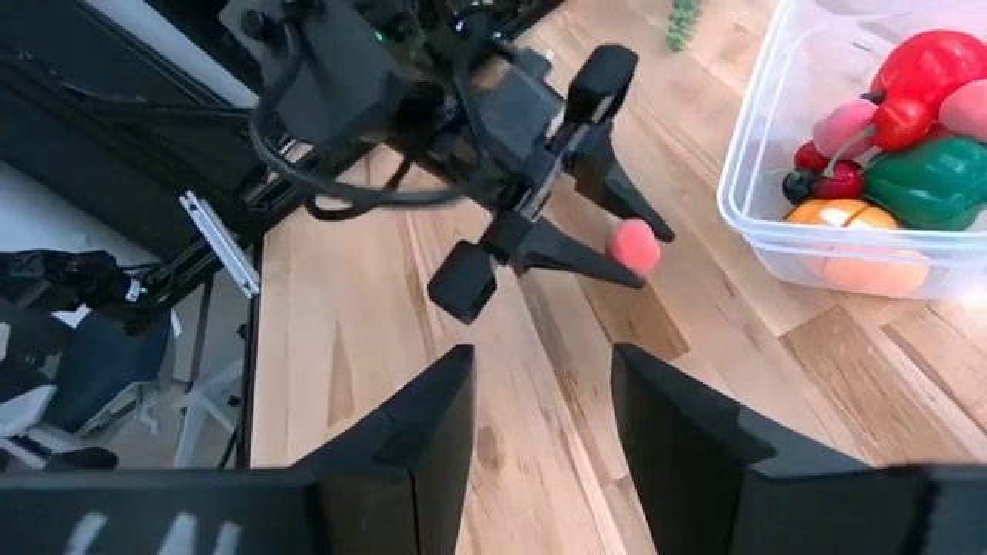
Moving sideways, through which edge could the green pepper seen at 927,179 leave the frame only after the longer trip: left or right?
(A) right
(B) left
(B)
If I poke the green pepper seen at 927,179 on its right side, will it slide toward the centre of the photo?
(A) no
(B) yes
(B)
